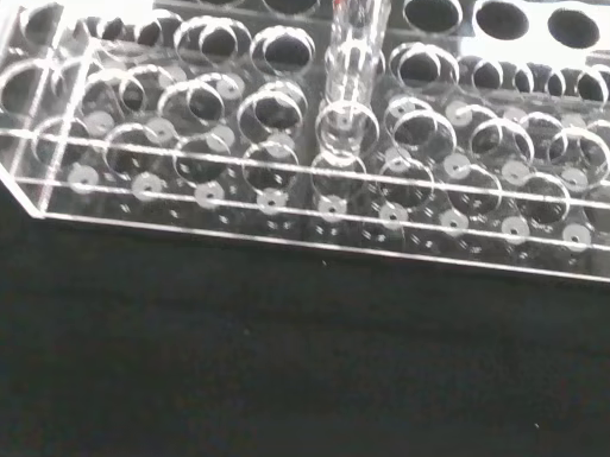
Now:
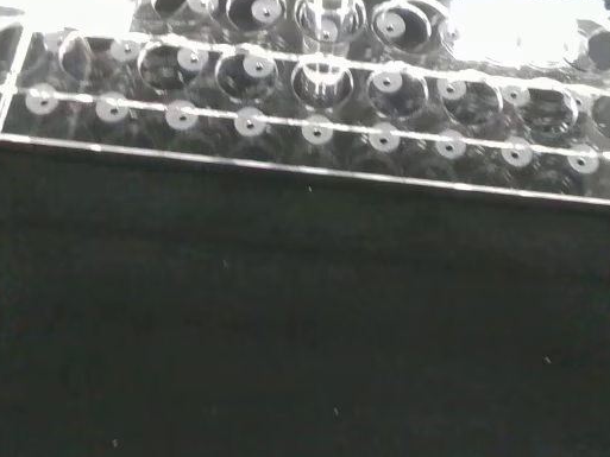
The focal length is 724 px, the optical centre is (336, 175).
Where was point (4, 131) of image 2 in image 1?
[49, 210]
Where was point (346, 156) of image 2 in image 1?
[358, 234]
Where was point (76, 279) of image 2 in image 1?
[114, 349]
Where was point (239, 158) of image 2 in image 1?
[260, 235]
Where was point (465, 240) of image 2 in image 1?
[466, 313]
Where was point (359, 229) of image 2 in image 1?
[369, 302]
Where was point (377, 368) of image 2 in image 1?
[384, 435]
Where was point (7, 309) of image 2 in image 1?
[53, 376]
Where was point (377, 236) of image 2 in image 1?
[386, 309]
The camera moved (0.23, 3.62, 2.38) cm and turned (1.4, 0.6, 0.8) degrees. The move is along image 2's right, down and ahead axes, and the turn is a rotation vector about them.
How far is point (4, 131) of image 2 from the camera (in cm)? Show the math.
In image 1: (49, 210)
Lens distortion: small
Corrected for the turn = (49, 210) rotated by (-1.4, -0.6, -0.8) degrees = (40, 232)
Parallax in y = 232 - 131 = 101 px
Pixels from centre = 232 - 175 = 57 px
Depth = (focal length · move down - pixels from centre · move ahead) / parallax = (724 · 3.62 - 57 · 2.38) / 101 = (2620.88 - 135.66) / 101 = 2485.22 / 101 = 24.6 cm
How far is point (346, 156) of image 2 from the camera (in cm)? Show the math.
In image 1: (358, 234)
Lens distortion: small
Corrected for the turn = (358, 234) rotated by (-1.4, -0.6, -0.8) degrees = (351, 252)
Parallax in y = 252 - 156 = 96 px
Pixels from centre = 252 - 175 = 77 px
Depth = (focal length · move down - pixels from centre · move ahead) / parallax = (724 · 3.62 - 77 · 2.38) / 96 = (2620.88 - 183.26) / 96 = 2437.62 / 96 = 25.4 cm
